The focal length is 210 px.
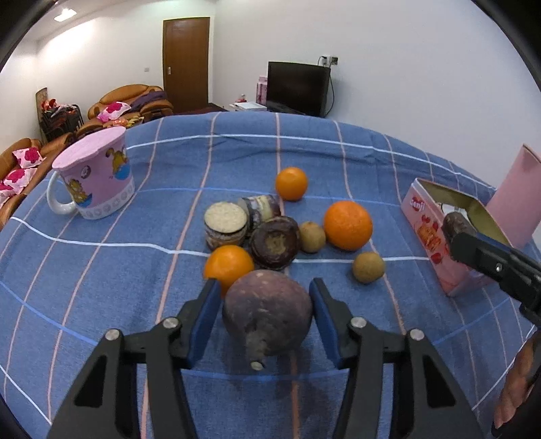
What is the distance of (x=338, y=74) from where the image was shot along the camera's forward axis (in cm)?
116.0

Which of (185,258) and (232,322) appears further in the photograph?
(185,258)

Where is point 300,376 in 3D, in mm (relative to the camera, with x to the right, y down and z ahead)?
(22, 89, 103)

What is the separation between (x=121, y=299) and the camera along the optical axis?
124mm

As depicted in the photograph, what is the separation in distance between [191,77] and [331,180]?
4350mm

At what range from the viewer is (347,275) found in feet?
0.530

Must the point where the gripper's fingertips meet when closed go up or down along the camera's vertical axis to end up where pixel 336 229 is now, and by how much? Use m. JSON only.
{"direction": "up", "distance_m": 0.036}

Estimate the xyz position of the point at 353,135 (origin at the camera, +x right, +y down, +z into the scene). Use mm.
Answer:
(133, -142, 266)

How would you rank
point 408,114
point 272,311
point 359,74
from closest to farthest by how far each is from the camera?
point 272,311 → point 408,114 → point 359,74

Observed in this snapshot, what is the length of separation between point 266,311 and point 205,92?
4595mm

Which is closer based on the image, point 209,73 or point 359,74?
point 359,74

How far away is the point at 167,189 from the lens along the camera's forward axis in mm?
227

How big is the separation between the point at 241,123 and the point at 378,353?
29.2 centimetres

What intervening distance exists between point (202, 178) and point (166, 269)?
0.134 meters

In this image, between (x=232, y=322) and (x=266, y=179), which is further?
(x=266, y=179)

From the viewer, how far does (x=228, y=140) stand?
0.258 m

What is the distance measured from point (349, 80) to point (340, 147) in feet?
4.560

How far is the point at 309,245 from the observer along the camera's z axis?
0.167m

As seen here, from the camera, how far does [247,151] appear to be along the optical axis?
0.848 feet

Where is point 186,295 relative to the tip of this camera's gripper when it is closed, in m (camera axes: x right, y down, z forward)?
(-0.055, 0.012, 0.006)

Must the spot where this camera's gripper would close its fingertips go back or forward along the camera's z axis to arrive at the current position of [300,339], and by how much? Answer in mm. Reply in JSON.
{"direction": "back", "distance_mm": 34}

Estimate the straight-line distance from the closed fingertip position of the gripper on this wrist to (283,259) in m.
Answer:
0.030

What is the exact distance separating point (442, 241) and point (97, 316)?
12.74 inches

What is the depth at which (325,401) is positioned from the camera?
0.090 m

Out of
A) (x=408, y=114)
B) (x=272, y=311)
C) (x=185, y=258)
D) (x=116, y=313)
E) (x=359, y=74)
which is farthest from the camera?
(x=359, y=74)

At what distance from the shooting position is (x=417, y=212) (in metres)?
0.204

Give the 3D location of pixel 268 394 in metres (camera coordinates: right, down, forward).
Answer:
(0.002, 0.096, 0.094)
